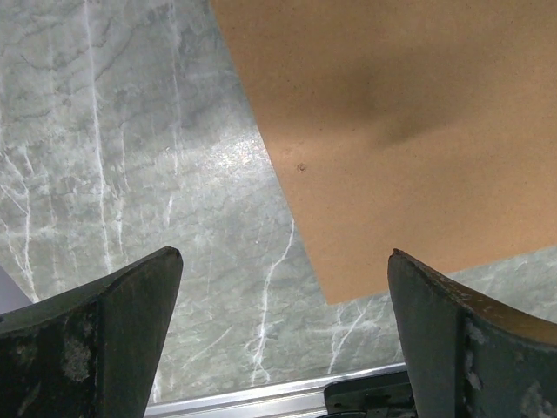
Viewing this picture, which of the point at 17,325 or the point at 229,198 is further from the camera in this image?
the point at 229,198

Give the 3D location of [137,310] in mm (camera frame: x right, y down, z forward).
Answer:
(-42, 30, 112)

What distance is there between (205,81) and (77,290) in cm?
11.0

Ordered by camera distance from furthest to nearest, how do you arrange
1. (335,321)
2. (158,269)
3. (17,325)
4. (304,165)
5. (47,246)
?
(335,321) > (47,246) > (304,165) > (158,269) > (17,325)

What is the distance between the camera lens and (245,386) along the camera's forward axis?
30.1 centimetres

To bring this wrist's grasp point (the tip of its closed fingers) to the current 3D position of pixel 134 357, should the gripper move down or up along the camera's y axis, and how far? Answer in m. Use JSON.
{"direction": "down", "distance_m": 0.025}

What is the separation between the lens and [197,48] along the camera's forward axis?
0.548 feet

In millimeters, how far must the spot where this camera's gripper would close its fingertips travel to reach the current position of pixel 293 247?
77

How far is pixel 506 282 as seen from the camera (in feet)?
0.80

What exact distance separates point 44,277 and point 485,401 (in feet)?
0.81

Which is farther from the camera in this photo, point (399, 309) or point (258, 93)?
point (258, 93)

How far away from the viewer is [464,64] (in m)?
0.17

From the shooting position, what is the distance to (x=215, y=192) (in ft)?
0.67

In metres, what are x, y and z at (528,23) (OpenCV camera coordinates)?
(0.110, -0.081, 0.158)

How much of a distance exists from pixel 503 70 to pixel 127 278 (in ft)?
0.59

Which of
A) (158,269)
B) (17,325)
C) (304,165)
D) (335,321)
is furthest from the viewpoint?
(335,321)

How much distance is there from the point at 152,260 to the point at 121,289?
2.4 centimetres

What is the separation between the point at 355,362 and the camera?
0.29m

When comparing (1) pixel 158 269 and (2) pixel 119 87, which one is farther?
(2) pixel 119 87

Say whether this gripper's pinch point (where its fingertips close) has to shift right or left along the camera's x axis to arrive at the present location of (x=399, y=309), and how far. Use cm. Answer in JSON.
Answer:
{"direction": "right", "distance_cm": 4.1}

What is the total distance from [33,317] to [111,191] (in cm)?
13.1

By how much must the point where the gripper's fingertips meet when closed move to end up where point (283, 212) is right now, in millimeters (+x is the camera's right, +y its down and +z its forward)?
(1, -16, 63)

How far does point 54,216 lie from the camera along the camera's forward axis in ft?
0.69

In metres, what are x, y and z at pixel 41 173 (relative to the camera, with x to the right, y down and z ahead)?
(-0.122, -0.018, 0.198)

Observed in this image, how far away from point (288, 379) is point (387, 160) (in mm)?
198

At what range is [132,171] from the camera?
19.7 cm

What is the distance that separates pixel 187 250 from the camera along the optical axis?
0.23 m
